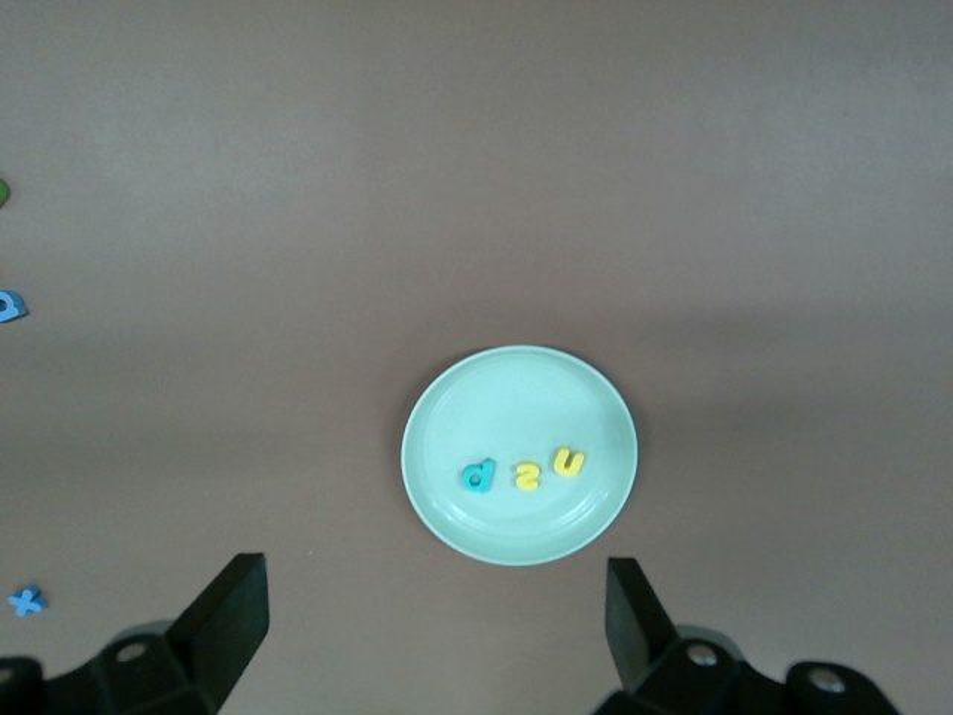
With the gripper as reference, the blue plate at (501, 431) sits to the right.
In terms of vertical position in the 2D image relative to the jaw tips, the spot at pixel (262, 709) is further down.
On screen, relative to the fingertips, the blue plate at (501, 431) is higher.
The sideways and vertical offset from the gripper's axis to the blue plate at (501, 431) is 3.2 cm right and 4.0 cm down.
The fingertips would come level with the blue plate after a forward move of 33.2 cm.
